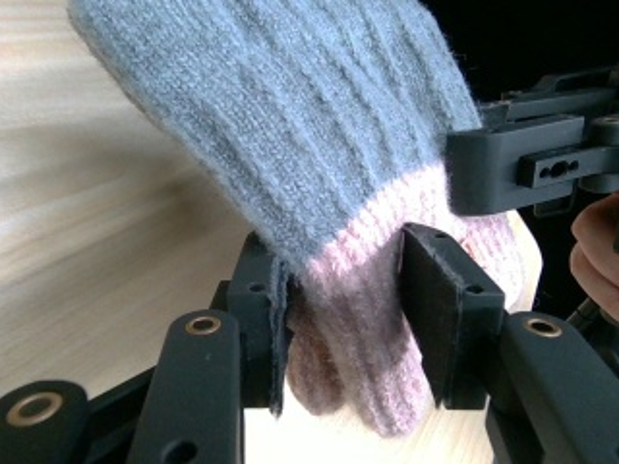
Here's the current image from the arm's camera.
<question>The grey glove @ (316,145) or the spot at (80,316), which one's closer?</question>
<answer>The grey glove @ (316,145), I think.</answer>
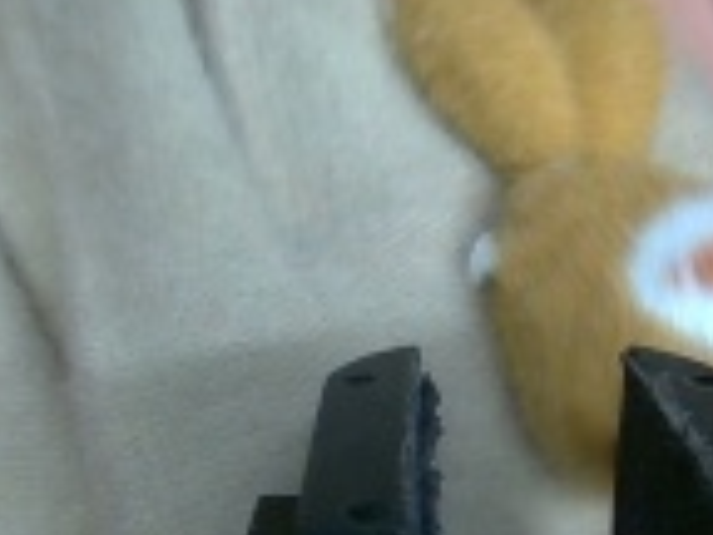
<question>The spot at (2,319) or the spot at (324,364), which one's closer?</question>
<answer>The spot at (324,364), I think.</answer>
